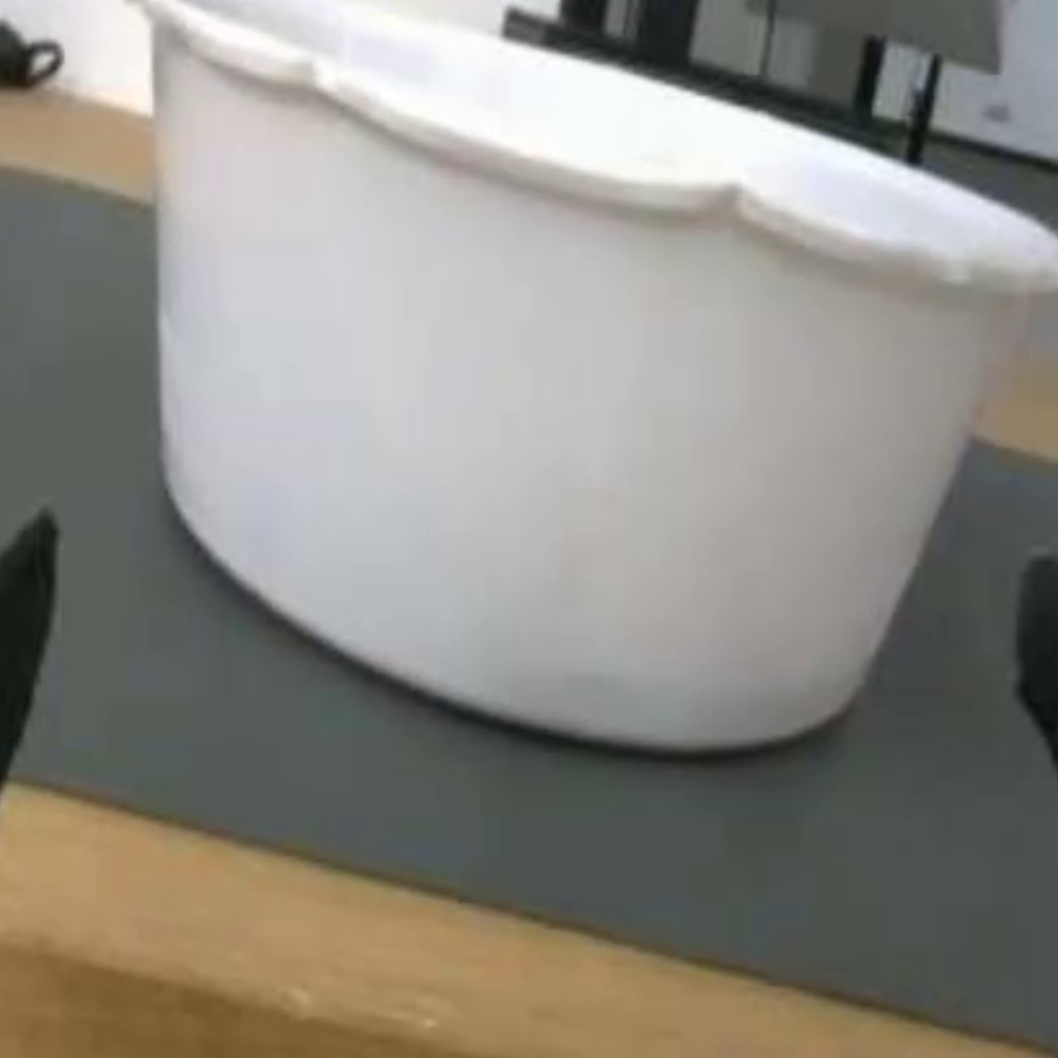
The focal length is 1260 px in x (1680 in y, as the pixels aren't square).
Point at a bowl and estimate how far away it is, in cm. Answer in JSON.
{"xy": [580, 435], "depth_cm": 23.8}
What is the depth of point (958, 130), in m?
2.750
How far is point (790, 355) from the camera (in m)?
0.234
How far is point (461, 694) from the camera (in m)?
0.269
